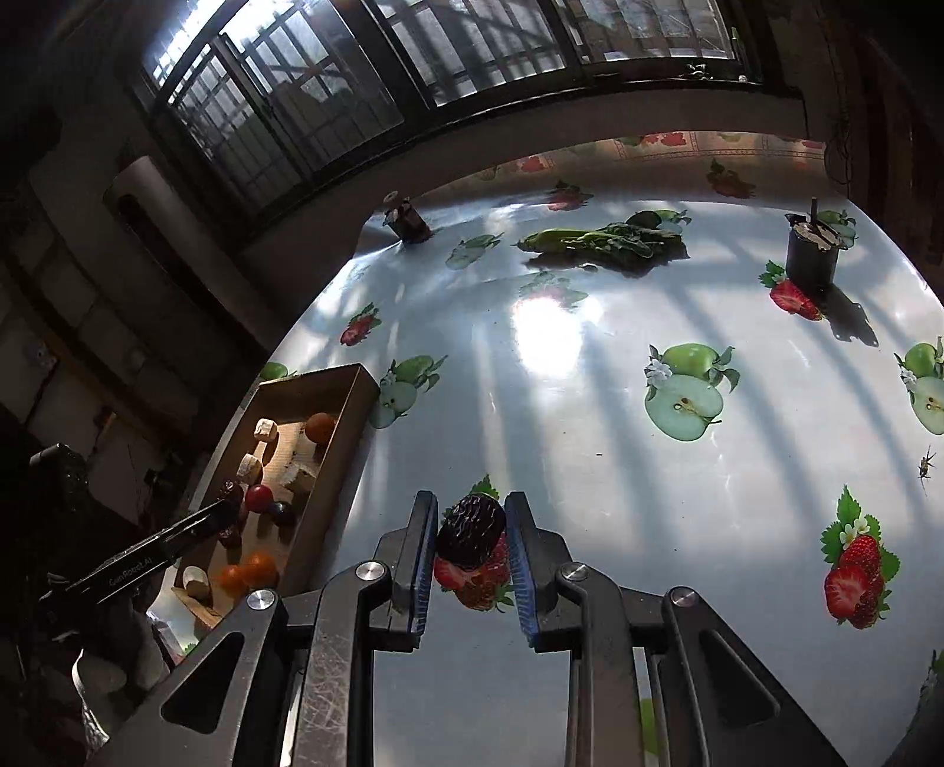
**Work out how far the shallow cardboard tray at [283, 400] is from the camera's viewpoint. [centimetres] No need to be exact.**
The estimated depth of the shallow cardboard tray at [283, 400] from the camera is 44 cm.

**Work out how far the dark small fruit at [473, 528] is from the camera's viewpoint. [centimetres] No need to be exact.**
The estimated depth of the dark small fruit at [473, 528] from the camera is 11 cm.

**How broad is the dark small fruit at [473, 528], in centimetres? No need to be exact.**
The dark small fruit at [473, 528] has a width of 2 cm.

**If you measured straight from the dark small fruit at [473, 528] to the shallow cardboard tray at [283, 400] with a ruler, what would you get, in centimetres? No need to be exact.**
Going straight from the dark small fruit at [473, 528] to the shallow cardboard tray at [283, 400] covers 41 cm.

